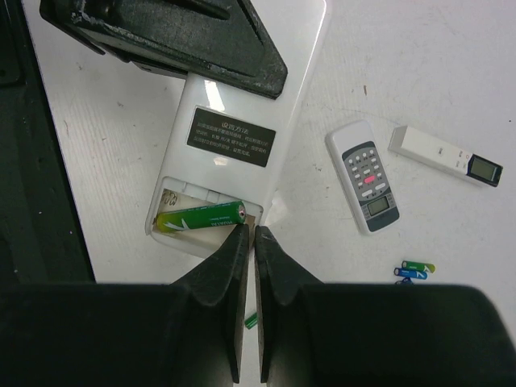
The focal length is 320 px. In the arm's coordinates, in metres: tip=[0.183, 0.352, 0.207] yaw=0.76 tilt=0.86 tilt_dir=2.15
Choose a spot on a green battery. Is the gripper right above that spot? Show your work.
Green battery: at (224, 214)
Spot straight below the gripper: (250, 232)
Error right in the picture ≈ -0.014 m
Error up in the picture ≈ 0.010 m
Picture right, in the arm's axes = (cos(yaw), sin(yaw)) = (cos(0.76), sin(0.76)) = (0.725, 0.689)
Picture up, in the arm's axes = (-sin(yaw), cos(yaw)) = (-0.689, 0.725)
Move = error right × picture right + error up × picture up = -0.014 × (0.725, 0.689) + 0.010 × (-0.689, 0.725) = (-0.017, -0.002) m
Target = tip + move = (0.183, 0.352) + (-0.017, -0.002) = (0.166, 0.350) m
Length of the move = √((-0.017)² + (-0.002)²) = 0.017 m
Lined up (within 0.02 m)? 0.017 < 0.02, so yes
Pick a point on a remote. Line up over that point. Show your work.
Remote: at (351, 147)
Spot straight below the gripper: (250, 232)
Error right in the picture ≈ 0.156 m
Error up in the picture ≈ 0.066 m
Picture right, in the arm's axes = (cos(yaw), sin(yaw)) = (cos(0.76), sin(0.76)) = (0.725, 0.689)
Picture up, in the arm's axes = (-sin(yaw), cos(yaw)) = (-0.689, 0.725)
Move = error right × picture right + error up × picture up = 0.156 × (0.725, 0.689) + 0.066 × (-0.689, 0.725) = (0.068, 0.155) m
Target = tip + move = (0.183, 0.352) + (0.068, 0.155) = (0.251, 0.507) m
Length of the move = √(0.068² + 0.155²) = 0.169 m
Lined up already (within 0.02 m)? 0.169 ≥ 0.02, so no
